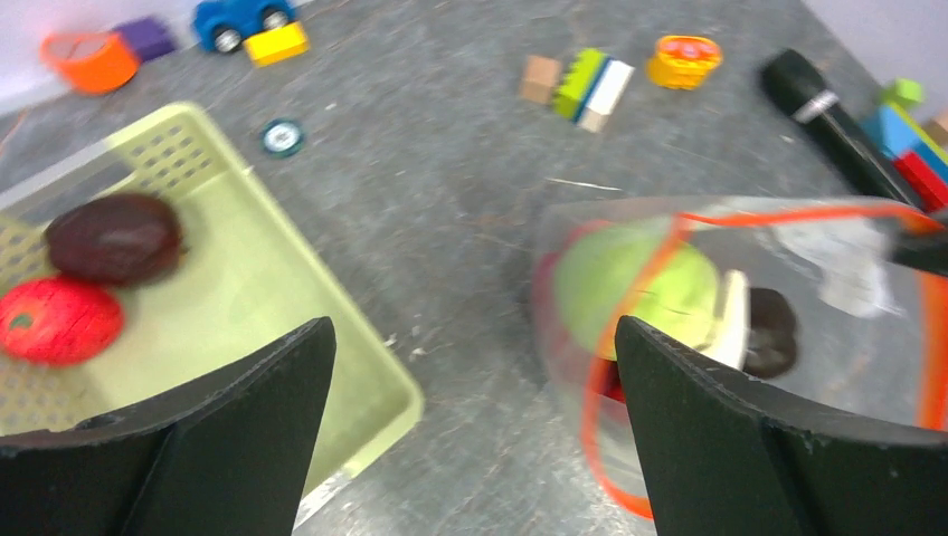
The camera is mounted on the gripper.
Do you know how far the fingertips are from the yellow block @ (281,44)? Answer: Roughly 17.0in.
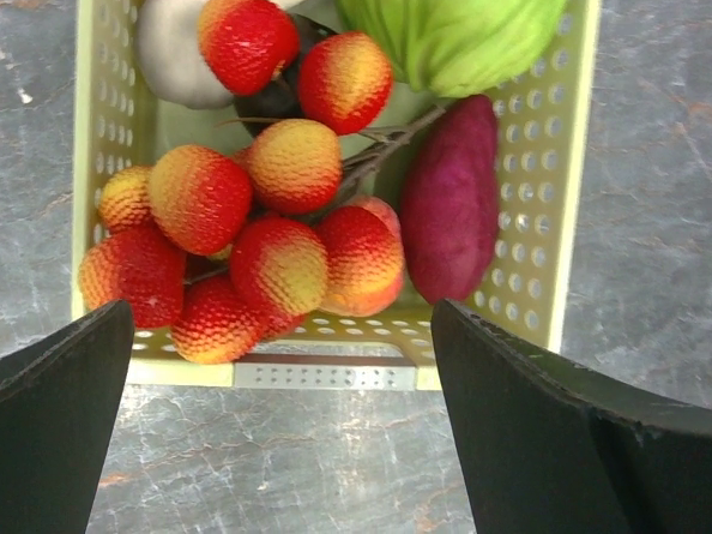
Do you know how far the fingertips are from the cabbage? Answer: Roughly 5.3in.
